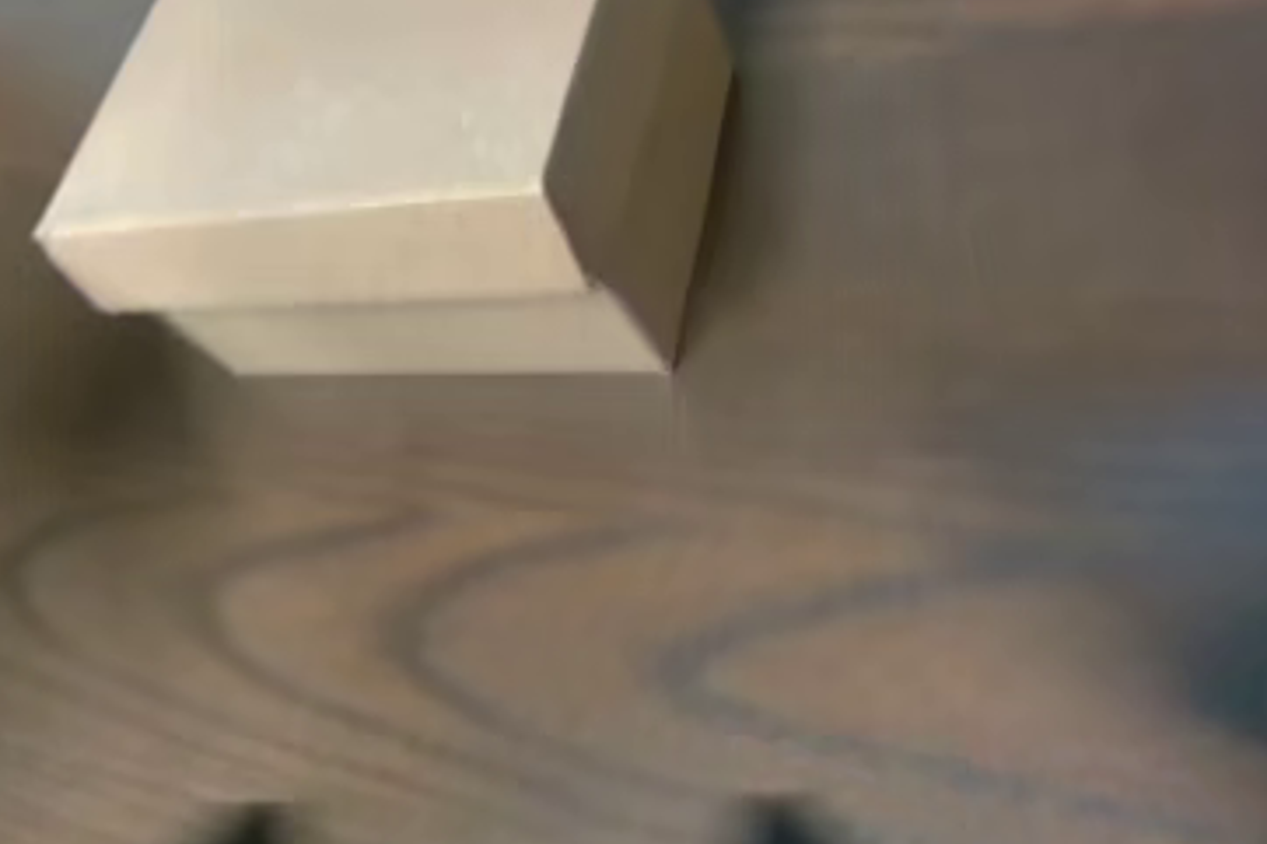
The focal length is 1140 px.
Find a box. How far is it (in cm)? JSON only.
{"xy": [390, 176], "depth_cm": 31.6}
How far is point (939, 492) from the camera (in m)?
0.32
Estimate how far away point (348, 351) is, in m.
0.42
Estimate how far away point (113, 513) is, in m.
0.47
